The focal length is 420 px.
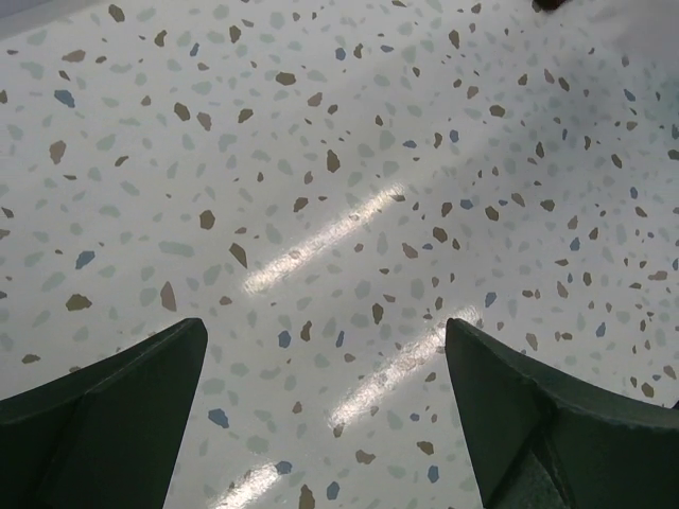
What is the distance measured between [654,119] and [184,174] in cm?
60.1

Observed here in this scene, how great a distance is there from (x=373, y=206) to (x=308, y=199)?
69mm

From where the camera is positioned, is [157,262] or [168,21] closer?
[157,262]

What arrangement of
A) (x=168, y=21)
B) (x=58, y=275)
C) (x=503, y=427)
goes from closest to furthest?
(x=503, y=427)
(x=58, y=275)
(x=168, y=21)

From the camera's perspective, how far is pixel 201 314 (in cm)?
37.7

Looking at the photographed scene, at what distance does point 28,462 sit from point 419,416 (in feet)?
1.261

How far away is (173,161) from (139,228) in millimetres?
72

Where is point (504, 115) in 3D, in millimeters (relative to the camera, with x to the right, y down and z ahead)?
(190, -172, 495)

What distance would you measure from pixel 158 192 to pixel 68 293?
117 millimetres

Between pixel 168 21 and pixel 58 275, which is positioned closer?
pixel 58 275

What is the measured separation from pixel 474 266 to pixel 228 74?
0.329m

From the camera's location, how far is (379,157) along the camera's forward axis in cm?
44.6

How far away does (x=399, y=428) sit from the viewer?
0.400 meters

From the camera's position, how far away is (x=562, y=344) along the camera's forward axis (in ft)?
1.504

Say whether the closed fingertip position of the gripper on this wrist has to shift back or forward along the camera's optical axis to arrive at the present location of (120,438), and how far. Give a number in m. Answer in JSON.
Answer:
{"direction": "back", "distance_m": 0.057}

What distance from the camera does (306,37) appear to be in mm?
451

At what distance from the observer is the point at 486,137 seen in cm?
48.3

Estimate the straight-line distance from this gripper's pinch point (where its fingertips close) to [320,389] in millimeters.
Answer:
262

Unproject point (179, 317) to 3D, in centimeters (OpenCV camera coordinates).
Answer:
(-15.1, 5.4, 37.3)

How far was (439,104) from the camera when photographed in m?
0.476

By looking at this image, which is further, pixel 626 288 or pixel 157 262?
pixel 626 288

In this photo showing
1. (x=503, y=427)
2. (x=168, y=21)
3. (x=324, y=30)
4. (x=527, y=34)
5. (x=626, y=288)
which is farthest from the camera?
(x=527, y=34)

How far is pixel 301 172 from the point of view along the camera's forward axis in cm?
42.3

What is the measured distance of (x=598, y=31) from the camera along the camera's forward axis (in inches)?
21.86

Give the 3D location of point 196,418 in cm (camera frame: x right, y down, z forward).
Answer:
(-13.2, 14.1, 36.1)

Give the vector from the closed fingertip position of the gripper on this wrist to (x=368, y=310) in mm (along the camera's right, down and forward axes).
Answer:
(30, 28, 266)

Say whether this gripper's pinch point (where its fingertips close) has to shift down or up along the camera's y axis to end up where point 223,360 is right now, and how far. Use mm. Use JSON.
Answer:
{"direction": "down", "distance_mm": 68}
